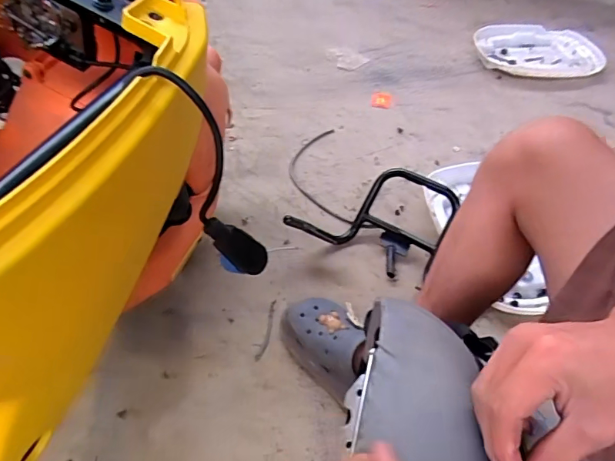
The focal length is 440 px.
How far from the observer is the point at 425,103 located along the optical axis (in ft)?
3.977

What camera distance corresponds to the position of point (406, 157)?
107.2cm

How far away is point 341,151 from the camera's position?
106.3 cm

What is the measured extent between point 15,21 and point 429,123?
3.261 ft

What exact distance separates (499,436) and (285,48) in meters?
1.354

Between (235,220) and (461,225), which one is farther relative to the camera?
(235,220)

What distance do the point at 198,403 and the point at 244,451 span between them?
9.9 centimetres

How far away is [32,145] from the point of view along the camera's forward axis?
1.462 ft

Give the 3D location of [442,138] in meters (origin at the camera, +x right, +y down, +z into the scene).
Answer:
(0.338, -0.234, 1.119)

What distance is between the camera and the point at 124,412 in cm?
65.7

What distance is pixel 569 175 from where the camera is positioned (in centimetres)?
49.0

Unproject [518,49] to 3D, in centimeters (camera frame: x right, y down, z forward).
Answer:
(66.0, -57.0, 139.8)

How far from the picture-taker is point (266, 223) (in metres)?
0.901

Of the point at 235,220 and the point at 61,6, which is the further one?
the point at 235,220

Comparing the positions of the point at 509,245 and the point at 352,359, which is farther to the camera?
the point at 352,359

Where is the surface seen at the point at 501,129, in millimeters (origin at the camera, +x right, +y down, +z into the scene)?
(499, -262, 1155)

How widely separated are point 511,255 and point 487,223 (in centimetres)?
4.5

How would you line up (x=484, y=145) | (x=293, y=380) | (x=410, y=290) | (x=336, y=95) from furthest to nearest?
(x=336, y=95)
(x=484, y=145)
(x=410, y=290)
(x=293, y=380)

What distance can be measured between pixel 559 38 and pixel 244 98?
1050 mm

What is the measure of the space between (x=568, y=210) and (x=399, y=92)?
2.752 feet

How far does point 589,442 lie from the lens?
0.893 feet

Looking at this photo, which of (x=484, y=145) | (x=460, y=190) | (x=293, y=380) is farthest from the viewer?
(x=484, y=145)

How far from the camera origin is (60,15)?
12.74 inches
